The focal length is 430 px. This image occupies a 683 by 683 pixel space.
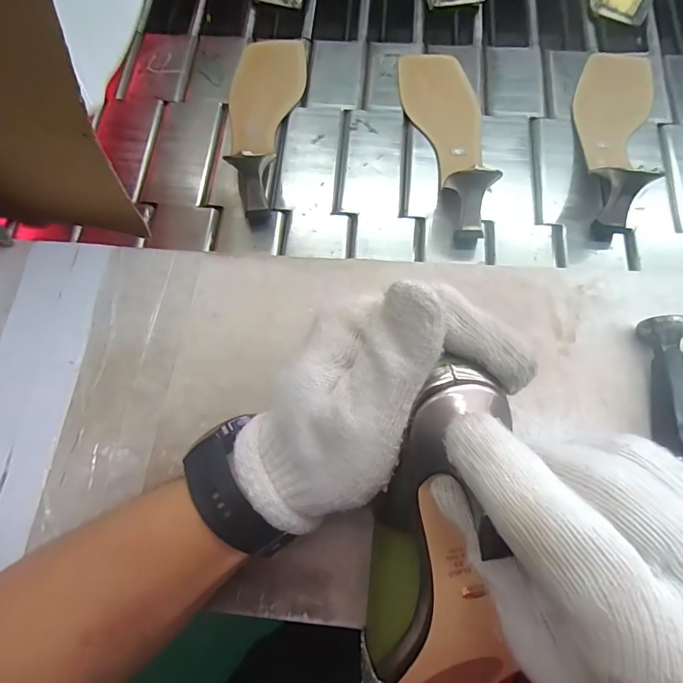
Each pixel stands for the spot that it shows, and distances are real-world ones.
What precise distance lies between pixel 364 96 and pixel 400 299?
0.390 m

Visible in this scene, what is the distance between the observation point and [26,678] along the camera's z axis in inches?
7.72

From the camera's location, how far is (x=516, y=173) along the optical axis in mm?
426

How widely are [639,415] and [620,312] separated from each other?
0.075m

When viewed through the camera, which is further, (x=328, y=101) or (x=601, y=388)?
(x=328, y=101)

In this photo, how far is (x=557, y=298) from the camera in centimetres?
32.4

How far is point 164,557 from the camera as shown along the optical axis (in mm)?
204

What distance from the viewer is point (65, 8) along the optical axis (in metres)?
0.264

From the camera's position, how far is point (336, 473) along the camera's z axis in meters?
0.180

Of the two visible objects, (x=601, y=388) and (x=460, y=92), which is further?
(x=460, y=92)

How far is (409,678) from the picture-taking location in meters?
0.204

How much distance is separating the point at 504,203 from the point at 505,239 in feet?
0.131

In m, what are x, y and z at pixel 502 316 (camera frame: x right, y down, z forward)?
(0.119, -0.018, 0.319)

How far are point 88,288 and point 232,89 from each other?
26.8 centimetres

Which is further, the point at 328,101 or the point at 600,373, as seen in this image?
the point at 328,101

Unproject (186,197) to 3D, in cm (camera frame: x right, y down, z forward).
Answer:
(-15.0, -14.0, 41.9)

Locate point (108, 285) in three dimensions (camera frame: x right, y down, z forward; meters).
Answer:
(-0.179, -0.043, 0.333)

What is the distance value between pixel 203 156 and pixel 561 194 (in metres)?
0.354

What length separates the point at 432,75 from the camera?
455 millimetres

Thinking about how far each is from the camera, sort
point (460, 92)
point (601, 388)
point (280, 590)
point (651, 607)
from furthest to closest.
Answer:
point (460, 92), point (601, 388), point (280, 590), point (651, 607)

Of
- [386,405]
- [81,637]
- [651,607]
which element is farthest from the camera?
[81,637]

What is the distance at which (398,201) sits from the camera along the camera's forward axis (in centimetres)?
41.7

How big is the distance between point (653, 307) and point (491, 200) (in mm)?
170
